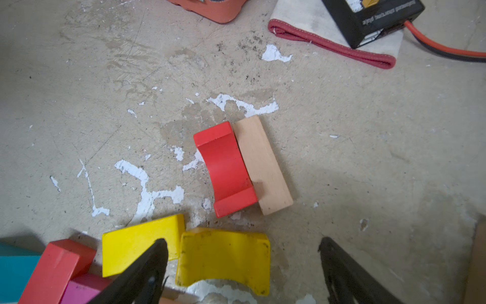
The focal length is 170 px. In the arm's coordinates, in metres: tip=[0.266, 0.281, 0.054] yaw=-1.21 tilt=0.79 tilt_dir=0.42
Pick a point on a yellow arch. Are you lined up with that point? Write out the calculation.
Yellow arch: pixel (223, 259)
Spot straight below the gripper: (243, 241)
Offset right in the picture ≈ -0.014 m
Offset up in the picture ≈ -0.012 m
Picture right, in the arm's axes = (cos(yaw), sin(yaw)) = (cos(-1.21), sin(-1.21)) = (0.353, -0.936)
Picture up, in the arm's axes = (-sin(yaw), cos(yaw)) = (0.936, 0.353)
Move = offset right * picture right + offset up * picture up = -0.014 * (0.353, -0.936) + (-0.012) * (0.936, 0.353) = (-0.016, 0.009) m
New position = tip + move = (0.266, 0.281) + (-0.016, 0.009) = (0.250, 0.290) m
Length of the move = sqrt((-0.016)^2 + 0.009^2) = 0.018 m
Lined up (within 0.02 m)? 0.018 < 0.02, so yes
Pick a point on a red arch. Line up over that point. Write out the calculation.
Red arch: pixel (224, 168)
Spot straight below the gripper: (243, 241)
Offset right in the picture ≈ -0.015 m
Offset up in the picture ≈ 0.049 m
Picture right, in the arm's axes = (cos(yaw), sin(yaw)) = (cos(-1.21), sin(-1.21)) = (0.353, -0.936)
Picture up, in the arm's axes = (-sin(yaw), cos(yaw)) = (0.936, 0.353)
Move = offset right * picture right + offset up * picture up = -0.015 * (0.353, -0.936) + 0.049 * (0.936, 0.353) = (0.041, 0.031) m
New position = tip + move = (0.266, 0.281) + (0.041, 0.031) = (0.307, 0.312) m
Length of the move = sqrt(0.041^2 + 0.031^2) = 0.051 m
Lined up to begin with (within 0.02 m)? 0.051 >= 0.02, so no
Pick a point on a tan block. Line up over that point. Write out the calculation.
Tan block: pixel (262, 166)
Spot straight below the gripper: (243, 241)
Offset right in the picture ≈ 0.016 m
Offset up in the picture ≈ 0.052 m
Picture right, in the arm's axes = (cos(yaw), sin(yaw)) = (cos(-1.21), sin(-1.21)) = (0.353, -0.936)
Picture up, in the arm's axes = (-sin(yaw), cos(yaw)) = (0.936, 0.353)
Move = offset right * picture right + offset up * picture up = 0.016 * (0.353, -0.936) + 0.052 * (0.936, 0.353) = (0.054, 0.003) m
New position = tip + move = (0.266, 0.281) + (0.054, 0.003) = (0.320, 0.284) m
Length of the move = sqrt(0.054^2 + 0.003^2) = 0.054 m
Lined up to begin with (within 0.02 m)? 0.054 >= 0.02, so no
